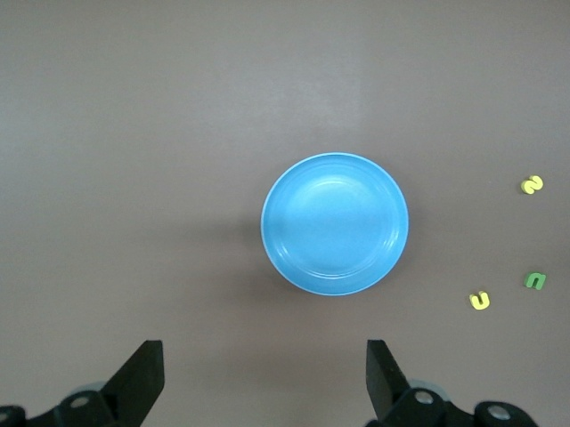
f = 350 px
the blue plate - width	7.7 inches.
